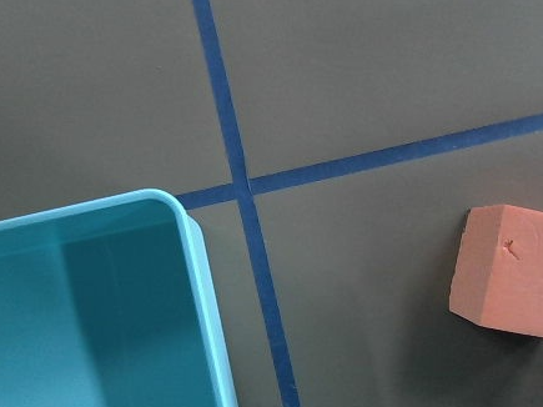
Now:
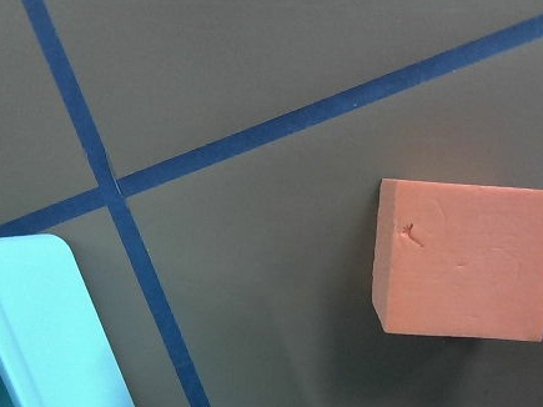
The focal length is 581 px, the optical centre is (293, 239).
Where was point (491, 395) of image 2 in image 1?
[535, 404]
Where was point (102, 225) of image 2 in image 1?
[230, 215]
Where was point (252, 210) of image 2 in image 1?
[358, 220]
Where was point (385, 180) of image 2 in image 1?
[475, 209]
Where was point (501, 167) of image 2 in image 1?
out of view
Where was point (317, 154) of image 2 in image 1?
[419, 181]
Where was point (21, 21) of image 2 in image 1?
[193, 39]
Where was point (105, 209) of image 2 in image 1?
[235, 202]
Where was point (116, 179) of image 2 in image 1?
[249, 178]
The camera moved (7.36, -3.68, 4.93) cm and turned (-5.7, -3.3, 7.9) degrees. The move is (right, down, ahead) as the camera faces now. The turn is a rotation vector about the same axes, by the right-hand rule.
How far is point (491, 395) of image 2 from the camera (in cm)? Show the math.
In image 1: (535, 404)
Lens distortion: small
Corrected for the turn = (535, 404) rotated by (5.7, 3.3, -7.9) degrees = (587, 310)
Shift in x = 587 - 491 = 96 px
Pixels from centre = 587 - 293 = 294 px
Depth = (focal length * move right - pixels from centre * move ahead) / shift = (581 * 7.36 - 294 * 4.93) / 96 = (4276.16 - 1449.42) / 96 = 2826.74 / 96 = 29.4 cm
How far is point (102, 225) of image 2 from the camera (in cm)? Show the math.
In image 1: (230, 215)
Lens distortion: small
Corrected for the turn = (230, 215) rotated by (5.7, 3.3, -7.9) degrees = (257, 164)
Shift in x = 257 - 102 = 155 px
Pixels from centre = 257 - 293 = -36 px
Depth = (focal length * move right - pixels from centre * move ahead) / shift = (581 * 7.36 - (-36) * 4.93) / 155 = (4276.16 - (-177.48)) / 155 = 4453.64 / 155 = 28.7 cm
